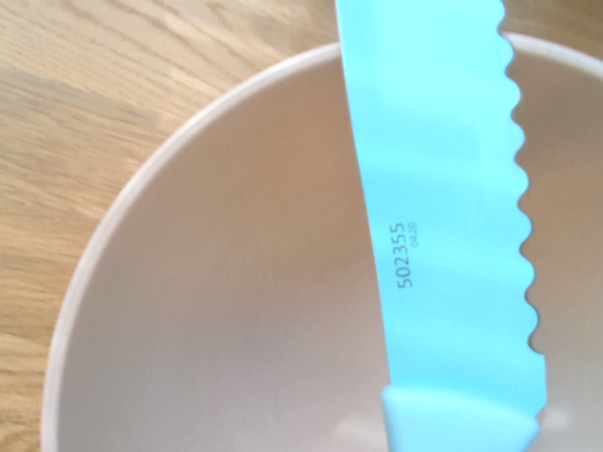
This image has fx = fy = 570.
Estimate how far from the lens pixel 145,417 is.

16.9 centimeters or so.

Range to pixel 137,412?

It's roughly 16.6 centimeters from the lens.

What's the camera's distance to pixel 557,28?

The depth is 23.0 centimeters.

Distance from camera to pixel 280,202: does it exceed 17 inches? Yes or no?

no

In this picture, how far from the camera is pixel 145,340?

16.6 centimeters, roughly.

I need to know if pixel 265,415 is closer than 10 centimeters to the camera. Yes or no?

no

